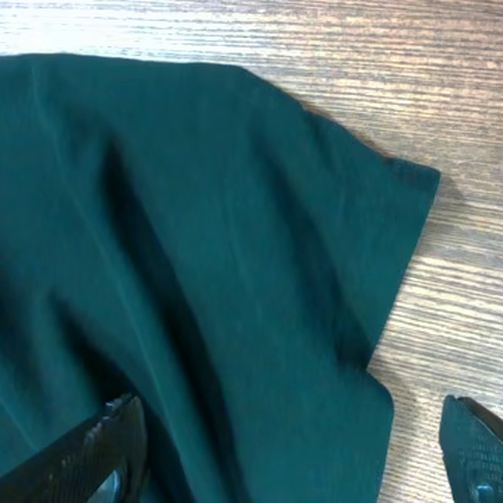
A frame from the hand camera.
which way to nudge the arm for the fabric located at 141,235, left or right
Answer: left
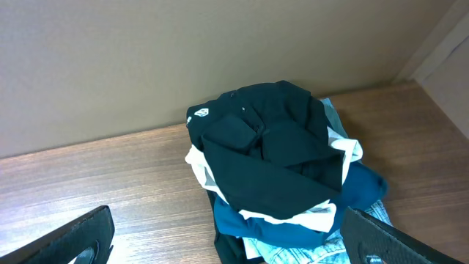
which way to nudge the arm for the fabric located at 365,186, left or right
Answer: right
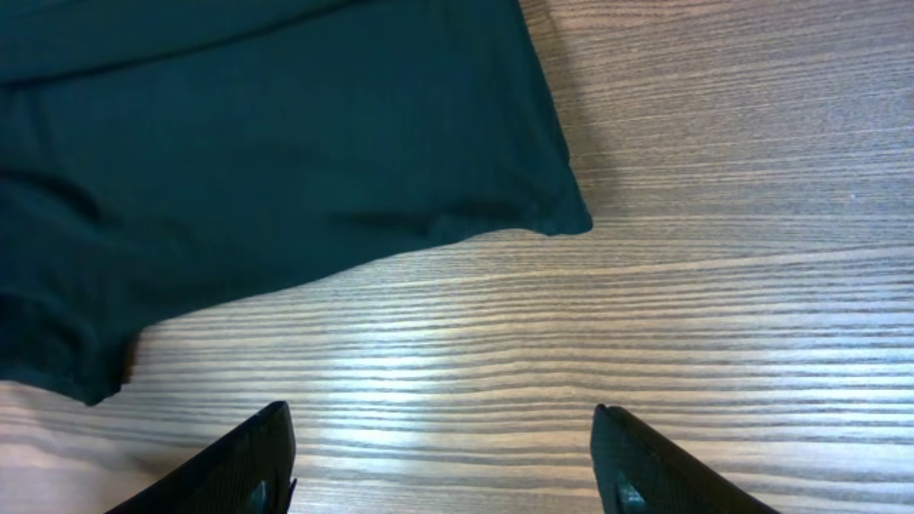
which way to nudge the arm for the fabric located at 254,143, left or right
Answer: left
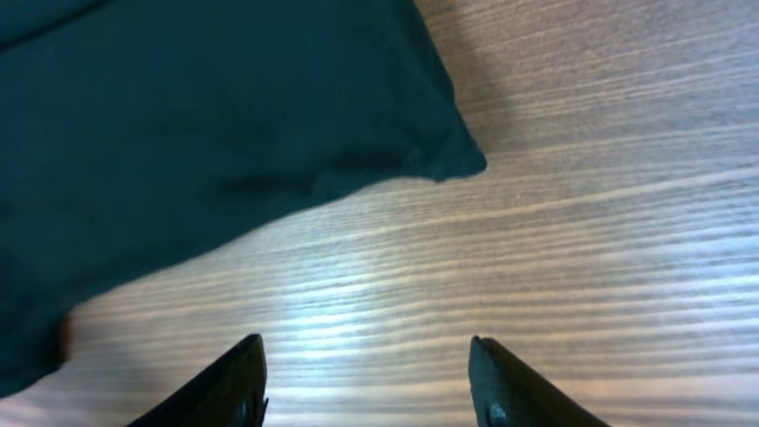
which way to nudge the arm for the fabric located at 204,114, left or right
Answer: left
